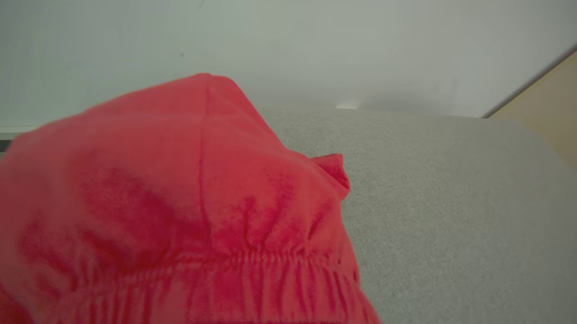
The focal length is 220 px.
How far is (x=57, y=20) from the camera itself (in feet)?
0.95

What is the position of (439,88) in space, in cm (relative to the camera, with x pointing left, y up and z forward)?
(-42.3, 25.6, 59.5)

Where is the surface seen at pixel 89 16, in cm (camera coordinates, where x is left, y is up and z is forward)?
(28.4, 23.6, 29.6)

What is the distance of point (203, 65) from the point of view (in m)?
0.40

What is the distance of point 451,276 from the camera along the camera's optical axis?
16.6 cm

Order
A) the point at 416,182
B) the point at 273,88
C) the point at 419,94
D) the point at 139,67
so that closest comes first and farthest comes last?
the point at 416,182
the point at 139,67
the point at 273,88
the point at 419,94

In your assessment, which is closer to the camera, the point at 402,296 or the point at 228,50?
the point at 402,296

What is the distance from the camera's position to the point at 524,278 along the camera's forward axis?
183mm

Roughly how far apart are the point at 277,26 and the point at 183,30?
15.4 centimetres

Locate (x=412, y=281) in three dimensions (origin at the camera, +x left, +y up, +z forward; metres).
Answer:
(-0.090, -0.073, 0.156)

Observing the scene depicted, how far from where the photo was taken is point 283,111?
0.24 metres

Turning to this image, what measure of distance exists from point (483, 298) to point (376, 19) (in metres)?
0.46

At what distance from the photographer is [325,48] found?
16.91 inches

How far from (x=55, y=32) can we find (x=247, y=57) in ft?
0.95

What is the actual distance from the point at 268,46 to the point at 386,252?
399mm

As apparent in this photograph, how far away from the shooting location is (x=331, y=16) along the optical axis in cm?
37.8

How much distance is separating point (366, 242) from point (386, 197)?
0.169ft

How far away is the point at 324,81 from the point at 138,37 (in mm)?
358

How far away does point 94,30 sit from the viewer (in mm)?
313

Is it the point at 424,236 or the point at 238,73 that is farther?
the point at 238,73

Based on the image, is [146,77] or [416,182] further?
[146,77]

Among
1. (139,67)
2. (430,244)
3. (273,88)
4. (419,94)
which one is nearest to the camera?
(430,244)

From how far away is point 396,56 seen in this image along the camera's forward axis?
0.48m
